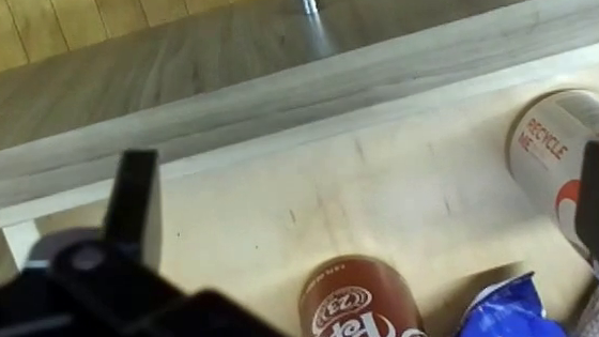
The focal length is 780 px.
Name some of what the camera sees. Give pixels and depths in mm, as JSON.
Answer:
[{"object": "Dr Pepper can", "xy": [361, 307], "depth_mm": 381}, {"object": "silver can", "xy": [550, 155], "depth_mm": 338}]

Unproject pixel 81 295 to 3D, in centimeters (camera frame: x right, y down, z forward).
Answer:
(-3.0, 1.7, 10.8)

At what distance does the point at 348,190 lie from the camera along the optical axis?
388mm

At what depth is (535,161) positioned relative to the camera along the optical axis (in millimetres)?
346

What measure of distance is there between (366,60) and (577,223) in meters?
0.11

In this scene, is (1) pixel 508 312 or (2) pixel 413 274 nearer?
(1) pixel 508 312

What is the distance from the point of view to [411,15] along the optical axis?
281 mm

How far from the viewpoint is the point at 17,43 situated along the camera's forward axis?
104.6 centimetres

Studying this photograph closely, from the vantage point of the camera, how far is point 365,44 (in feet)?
0.86

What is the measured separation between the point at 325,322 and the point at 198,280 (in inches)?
2.71

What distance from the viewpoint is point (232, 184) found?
0.38 m

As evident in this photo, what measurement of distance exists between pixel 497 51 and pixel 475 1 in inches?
0.84

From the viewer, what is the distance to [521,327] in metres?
0.36

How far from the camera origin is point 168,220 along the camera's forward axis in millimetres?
387

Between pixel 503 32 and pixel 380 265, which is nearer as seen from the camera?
pixel 503 32

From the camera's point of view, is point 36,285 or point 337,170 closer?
point 36,285

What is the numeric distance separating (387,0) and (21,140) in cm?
14.9

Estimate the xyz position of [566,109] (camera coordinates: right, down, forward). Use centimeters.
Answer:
(11.6, -2.7, 35.7)
